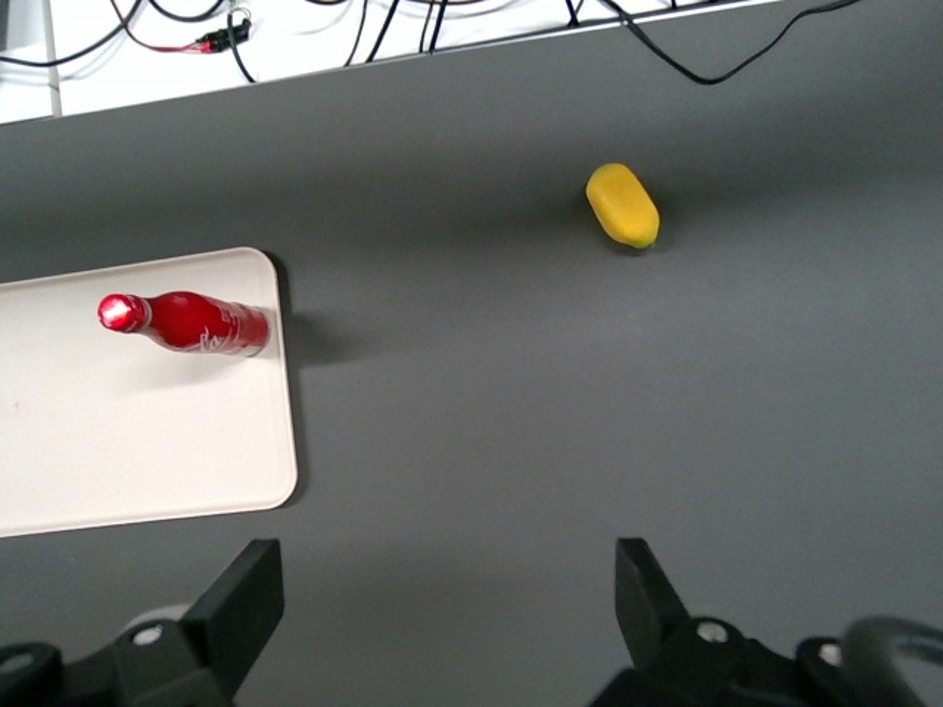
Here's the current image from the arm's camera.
Prompt: Could you tell me the width of the bottle @ column 195, row 323? A rough figure will do.
Response: 5 cm

Prompt: nearer the camera? the tray @ column 125, row 430 or the bottle @ column 195, row 323
Response: the bottle

